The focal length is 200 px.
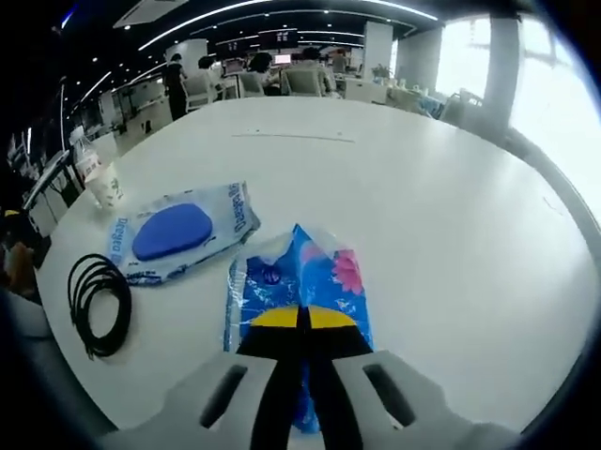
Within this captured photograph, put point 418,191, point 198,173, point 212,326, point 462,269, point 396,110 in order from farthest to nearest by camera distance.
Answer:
point 396,110, point 198,173, point 418,191, point 462,269, point 212,326

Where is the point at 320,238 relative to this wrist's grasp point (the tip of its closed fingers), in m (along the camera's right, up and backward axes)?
(0.006, 0.037, -0.078)

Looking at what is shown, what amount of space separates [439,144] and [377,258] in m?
0.499

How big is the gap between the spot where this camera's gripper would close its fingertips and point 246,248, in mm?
96

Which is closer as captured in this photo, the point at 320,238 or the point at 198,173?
the point at 320,238

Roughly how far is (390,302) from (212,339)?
15.2 cm

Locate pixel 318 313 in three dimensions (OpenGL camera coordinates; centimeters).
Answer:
(0.8, -5.0, -9.8)

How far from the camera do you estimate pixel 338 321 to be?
0.091 m

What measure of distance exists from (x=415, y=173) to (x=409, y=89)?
3111 mm

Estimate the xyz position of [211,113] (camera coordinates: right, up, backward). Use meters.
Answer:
(-0.370, 0.433, -0.652)

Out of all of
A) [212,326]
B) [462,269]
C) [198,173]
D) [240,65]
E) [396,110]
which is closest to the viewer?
[212,326]

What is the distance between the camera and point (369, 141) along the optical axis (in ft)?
1.339

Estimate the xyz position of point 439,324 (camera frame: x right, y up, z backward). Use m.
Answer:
(0.120, -0.092, -0.128)

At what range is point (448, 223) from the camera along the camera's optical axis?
22.1 cm

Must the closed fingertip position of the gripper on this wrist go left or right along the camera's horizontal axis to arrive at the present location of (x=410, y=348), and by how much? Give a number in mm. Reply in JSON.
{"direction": "right", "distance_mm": 75}

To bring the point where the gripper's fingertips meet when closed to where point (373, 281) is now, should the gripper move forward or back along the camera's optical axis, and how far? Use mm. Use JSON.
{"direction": "forward", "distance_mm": 40}

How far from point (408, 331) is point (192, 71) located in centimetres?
360.1

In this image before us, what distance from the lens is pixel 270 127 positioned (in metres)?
0.461

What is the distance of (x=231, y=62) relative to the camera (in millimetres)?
2493

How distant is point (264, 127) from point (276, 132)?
56 millimetres

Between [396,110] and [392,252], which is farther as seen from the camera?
[396,110]

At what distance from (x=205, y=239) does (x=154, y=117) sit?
495.7cm

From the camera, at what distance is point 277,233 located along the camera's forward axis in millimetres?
209

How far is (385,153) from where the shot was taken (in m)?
0.366

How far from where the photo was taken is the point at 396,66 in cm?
348.8

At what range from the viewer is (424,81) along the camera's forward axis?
297.9 cm

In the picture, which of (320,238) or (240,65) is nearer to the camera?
(320,238)
